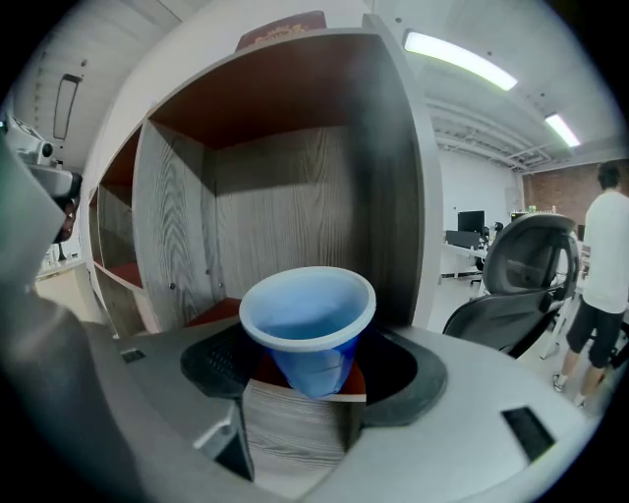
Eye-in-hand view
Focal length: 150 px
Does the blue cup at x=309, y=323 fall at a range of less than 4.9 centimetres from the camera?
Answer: No
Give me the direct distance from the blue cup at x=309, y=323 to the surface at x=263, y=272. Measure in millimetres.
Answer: 155 millimetres
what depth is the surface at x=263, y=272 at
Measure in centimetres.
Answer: 22.9 centimetres
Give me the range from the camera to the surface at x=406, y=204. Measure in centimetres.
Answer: 8.0 centimetres
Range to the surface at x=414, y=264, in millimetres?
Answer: 73 millimetres
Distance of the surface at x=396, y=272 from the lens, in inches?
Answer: 3.8 inches
